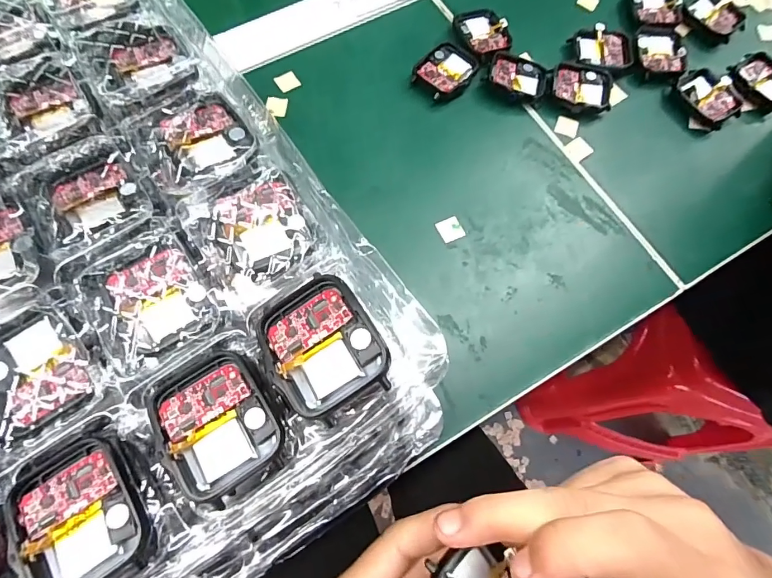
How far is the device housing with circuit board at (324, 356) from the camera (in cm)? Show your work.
Edge pixels: (290, 294), (351, 399)
True size ≈ 4.2 cm
Apparent size = √((351 - 290)² + (399 - 294)²) = 121 px
Focal length ≈ 430 px
Distance from the camera = focal length · true size / apparent size = 430 · 4.2 / 121 = 14.9 cm
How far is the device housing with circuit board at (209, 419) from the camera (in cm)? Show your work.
Edge pixels: (184, 373), (248, 481)
True size ≈ 4.4 cm
Apparent size = √((248 - 184)² + (481 - 373)²) = 126 px
Distance from the camera = focal length · true size / apparent size = 430 · 4.4 / 126 = 15.0 cm
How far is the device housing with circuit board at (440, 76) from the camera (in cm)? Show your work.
Edge pixels: (468, 53), (433, 100)
True size ≈ 4.4 cm
Apparent size = √((468 - 433)² + (100 - 53)²) = 59 px
Distance from the camera = focal length · true size / apparent size = 430 · 4.4 / 59 = 32.1 cm
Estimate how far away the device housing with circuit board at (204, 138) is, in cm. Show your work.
Edge pixels: (165, 154), (242, 123)
True size ≈ 3.7 cm
Apparent size = √((242 - 165)² + (154 - 123)²) = 83 px
Distance from the camera = focal length · true size / apparent size = 430 · 3.7 / 83 = 19.2 cm
